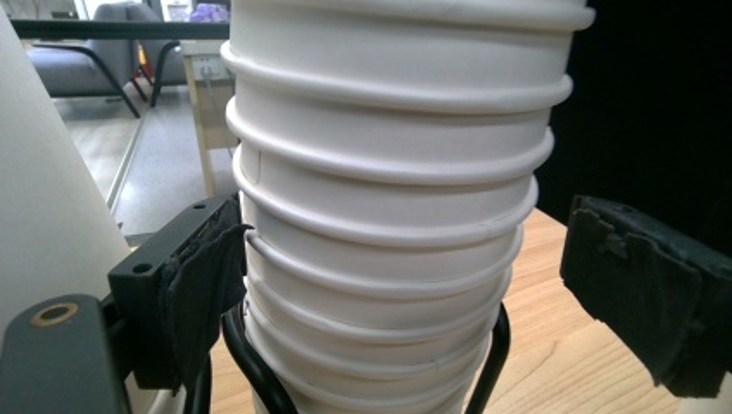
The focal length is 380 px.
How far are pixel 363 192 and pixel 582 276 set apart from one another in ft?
0.207

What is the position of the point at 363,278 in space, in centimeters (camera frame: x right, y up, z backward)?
(0.0, -1.4, -7.3)

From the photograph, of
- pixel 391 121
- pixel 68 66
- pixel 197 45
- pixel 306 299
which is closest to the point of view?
pixel 391 121

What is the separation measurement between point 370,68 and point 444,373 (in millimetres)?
73

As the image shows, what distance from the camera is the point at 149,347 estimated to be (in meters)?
0.066

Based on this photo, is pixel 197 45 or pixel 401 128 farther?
pixel 197 45

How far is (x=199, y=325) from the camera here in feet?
0.248

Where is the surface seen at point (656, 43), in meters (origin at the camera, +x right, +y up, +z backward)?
(0.722, 0.406, -0.922)

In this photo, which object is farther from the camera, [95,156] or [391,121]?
[95,156]

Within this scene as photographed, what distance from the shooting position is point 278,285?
8.3cm

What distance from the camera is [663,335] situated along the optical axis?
0.233ft

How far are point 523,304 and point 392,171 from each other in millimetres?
304

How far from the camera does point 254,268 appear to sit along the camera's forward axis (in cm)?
8.9

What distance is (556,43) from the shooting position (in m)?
0.063

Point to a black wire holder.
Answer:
(251,361)

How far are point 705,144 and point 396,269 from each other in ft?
3.723

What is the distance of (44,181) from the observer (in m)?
0.066

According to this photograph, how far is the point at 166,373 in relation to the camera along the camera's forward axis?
6.8 centimetres
